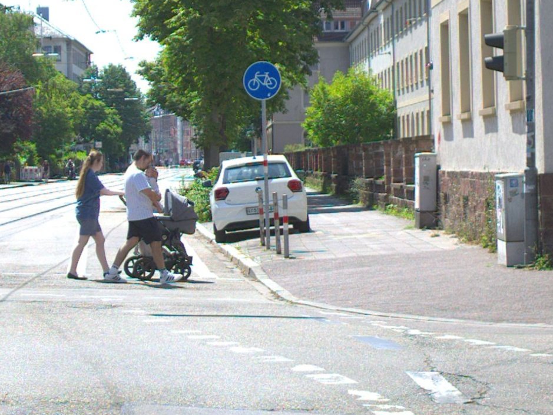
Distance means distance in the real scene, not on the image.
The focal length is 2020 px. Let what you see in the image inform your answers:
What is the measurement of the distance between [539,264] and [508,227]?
11.1ft

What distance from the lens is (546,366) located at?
14678 millimetres

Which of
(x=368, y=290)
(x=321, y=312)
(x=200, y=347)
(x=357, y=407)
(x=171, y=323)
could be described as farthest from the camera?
(x=368, y=290)

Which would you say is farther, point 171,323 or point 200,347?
point 171,323

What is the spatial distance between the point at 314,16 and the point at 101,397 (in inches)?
1859

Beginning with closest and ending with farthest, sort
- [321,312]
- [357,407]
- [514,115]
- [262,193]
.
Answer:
1. [357,407]
2. [321,312]
3. [514,115]
4. [262,193]

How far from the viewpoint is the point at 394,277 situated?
80.3 feet

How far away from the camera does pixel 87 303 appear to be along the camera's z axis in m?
21.1

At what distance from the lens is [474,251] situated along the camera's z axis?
27.4 metres

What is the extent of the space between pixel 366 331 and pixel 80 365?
397 centimetres

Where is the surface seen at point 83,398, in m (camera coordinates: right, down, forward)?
(-1.20, 1.18, 12.55)

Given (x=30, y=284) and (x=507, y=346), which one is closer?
(x=507, y=346)

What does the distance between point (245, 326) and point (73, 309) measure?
2.77m

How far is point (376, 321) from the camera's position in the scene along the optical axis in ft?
63.7

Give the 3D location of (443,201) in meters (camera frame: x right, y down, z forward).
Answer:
(2.85, -0.10, 34.72)

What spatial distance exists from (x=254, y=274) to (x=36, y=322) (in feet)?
29.1

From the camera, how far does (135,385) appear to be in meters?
13.3

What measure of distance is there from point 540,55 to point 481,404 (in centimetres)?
1240

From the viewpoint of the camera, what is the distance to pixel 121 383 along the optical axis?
13391mm

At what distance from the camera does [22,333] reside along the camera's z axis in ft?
56.6

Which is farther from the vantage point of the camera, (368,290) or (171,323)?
(368,290)

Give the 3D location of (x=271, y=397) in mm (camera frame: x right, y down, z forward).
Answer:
(-34, 1203, 12904)

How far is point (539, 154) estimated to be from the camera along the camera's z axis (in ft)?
82.4
